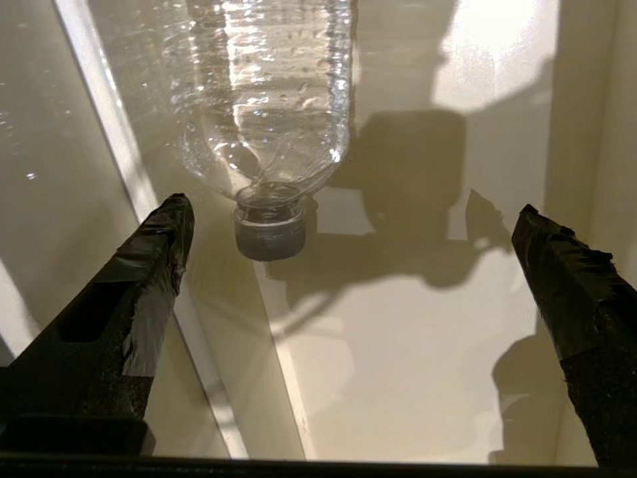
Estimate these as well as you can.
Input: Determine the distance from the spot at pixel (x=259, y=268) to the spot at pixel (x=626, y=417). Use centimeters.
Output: roughly 19.1 centimeters
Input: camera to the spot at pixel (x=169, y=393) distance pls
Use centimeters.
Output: Looks like 19.5 centimeters.
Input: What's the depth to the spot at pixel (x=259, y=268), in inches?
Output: About 9.6 inches from the camera.
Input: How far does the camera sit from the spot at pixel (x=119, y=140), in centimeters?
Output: The spot at pixel (x=119, y=140) sits about 16.1 centimeters away.
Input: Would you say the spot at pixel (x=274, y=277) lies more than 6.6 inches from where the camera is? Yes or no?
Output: yes
